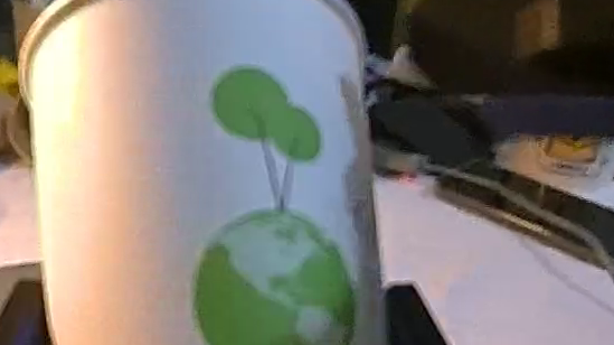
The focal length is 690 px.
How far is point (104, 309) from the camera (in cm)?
9.6
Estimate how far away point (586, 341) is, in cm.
33.1
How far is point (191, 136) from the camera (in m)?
0.101
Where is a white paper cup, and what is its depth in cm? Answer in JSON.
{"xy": [211, 270], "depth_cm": 9.2}
